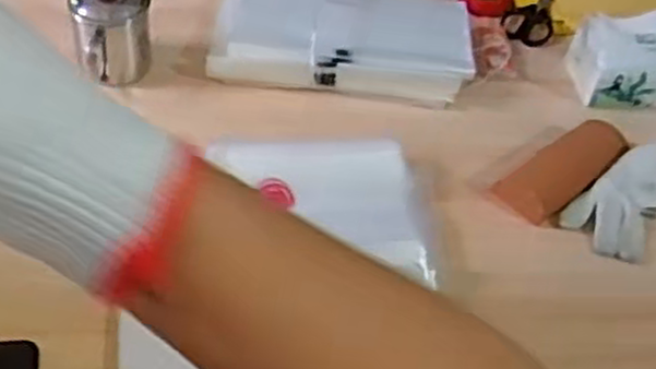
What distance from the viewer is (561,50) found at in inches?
42.89

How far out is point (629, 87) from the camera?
0.975 metres

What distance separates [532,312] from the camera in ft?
2.680

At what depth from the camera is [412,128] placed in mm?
963

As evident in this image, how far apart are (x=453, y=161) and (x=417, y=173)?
0.073m

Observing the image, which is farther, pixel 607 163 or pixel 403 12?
pixel 403 12

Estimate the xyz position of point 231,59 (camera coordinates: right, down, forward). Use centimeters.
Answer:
(-10.9, -13.9, 94.3)

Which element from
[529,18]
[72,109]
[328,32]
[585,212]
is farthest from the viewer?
[529,18]

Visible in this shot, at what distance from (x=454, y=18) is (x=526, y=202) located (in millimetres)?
260

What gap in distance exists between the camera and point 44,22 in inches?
46.03

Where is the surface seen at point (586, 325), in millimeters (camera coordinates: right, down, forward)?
(247, 136, 805)

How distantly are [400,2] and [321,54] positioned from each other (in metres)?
0.114

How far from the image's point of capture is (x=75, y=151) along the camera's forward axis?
220 mm

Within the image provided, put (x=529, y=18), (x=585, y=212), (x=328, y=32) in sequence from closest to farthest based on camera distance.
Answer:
(x=585, y=212) → (x=328, y=32) → (x=529, y=18)

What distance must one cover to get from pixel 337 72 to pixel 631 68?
0.328 metres

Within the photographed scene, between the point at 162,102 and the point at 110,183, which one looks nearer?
the point at 110,183

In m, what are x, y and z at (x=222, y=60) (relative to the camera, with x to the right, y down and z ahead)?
(-0.120, -0.138, 0.945)

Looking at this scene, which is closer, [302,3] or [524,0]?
[302,3]

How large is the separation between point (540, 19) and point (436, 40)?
197 millimetres

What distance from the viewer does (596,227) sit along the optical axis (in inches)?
34.40

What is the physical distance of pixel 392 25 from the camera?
3.260ft

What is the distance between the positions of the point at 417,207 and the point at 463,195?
0.301ft

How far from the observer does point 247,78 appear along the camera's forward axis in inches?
37.37
